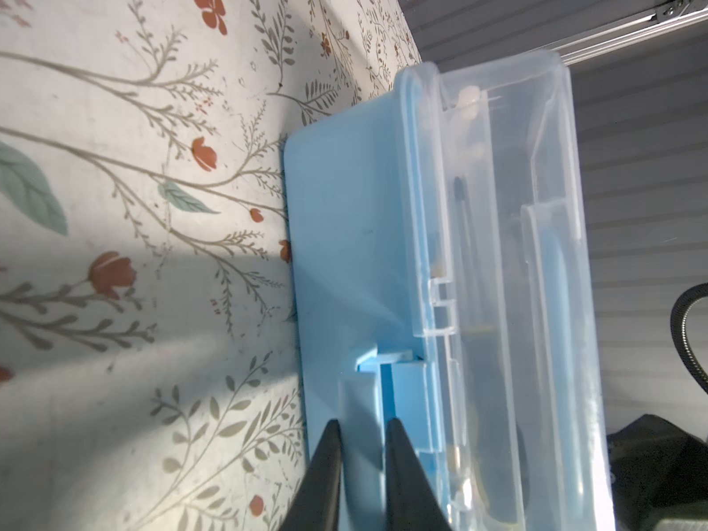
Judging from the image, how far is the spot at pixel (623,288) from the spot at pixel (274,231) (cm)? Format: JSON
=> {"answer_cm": 72.2}
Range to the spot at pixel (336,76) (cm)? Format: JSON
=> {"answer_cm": 22.4}
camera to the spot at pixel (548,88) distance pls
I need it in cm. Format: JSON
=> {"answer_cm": 10.9}
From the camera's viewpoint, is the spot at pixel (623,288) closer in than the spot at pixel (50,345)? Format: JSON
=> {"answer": false}
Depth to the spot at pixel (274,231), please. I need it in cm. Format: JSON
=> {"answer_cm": 15.0}
